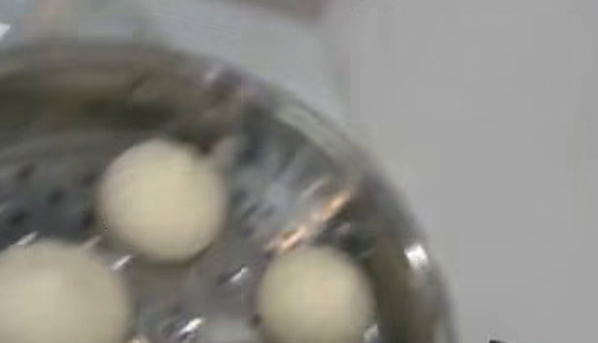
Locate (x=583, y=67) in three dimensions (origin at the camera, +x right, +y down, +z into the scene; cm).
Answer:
(27.0, -9.9, 51.8)

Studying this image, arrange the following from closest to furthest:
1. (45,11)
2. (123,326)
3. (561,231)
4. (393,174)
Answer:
(123,326), (561,231), (45,11), (393,174)

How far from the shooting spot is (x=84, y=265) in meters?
0.272

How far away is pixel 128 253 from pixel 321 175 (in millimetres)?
137

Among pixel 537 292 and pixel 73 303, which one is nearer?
pixel 73 303

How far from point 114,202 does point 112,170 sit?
2.3cm

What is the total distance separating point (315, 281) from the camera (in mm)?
338

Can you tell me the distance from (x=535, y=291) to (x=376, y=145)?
1.038 feet

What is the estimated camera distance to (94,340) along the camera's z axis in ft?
0.846

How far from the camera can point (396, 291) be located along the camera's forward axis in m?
0.354

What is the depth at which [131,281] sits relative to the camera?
327 mm

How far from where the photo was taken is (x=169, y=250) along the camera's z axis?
0.335 meters

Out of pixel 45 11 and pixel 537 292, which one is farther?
pixel 45 11

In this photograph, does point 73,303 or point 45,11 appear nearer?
point 73,303

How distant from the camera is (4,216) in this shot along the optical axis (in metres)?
0.326

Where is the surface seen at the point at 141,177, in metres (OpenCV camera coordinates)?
(-0.089, 0.004, 0.333)

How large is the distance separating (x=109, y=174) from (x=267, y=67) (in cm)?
46.9

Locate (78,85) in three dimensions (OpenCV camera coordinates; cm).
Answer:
(-12.5, -4.8, 34.2)

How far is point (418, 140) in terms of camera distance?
699 mm

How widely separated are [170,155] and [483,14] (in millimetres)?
444

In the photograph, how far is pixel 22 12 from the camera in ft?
2.118

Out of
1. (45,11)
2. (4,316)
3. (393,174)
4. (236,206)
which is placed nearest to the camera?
(4,316)

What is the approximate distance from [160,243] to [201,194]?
1.46 inches
